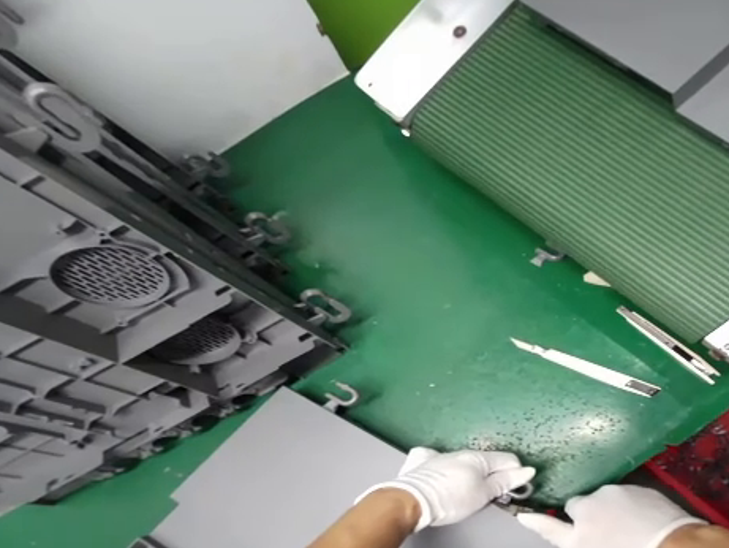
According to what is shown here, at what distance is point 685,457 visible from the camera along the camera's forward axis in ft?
3.223

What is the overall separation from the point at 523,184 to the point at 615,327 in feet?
0.676

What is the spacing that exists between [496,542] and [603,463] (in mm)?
144

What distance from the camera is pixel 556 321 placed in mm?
512

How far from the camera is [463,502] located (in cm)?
34.4

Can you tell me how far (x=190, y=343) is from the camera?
1.720 feet

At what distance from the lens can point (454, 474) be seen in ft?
1.191

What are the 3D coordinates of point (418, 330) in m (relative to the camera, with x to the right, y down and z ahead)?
(0.055, 0.081, 0.574)

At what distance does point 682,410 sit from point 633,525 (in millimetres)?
180

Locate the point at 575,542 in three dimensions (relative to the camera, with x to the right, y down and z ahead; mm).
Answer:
(154, 277, 323)

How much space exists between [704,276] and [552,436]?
249mm

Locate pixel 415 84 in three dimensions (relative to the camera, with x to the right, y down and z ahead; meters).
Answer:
(0.055, -0.230, 0.557)

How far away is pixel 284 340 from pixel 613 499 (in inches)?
14.45

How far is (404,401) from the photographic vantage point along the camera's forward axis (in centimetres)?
53.3

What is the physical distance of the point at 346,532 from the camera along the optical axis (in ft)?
0.984

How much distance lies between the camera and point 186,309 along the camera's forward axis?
0.480 m

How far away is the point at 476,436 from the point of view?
0.477 metres

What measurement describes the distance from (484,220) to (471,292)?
123 mm
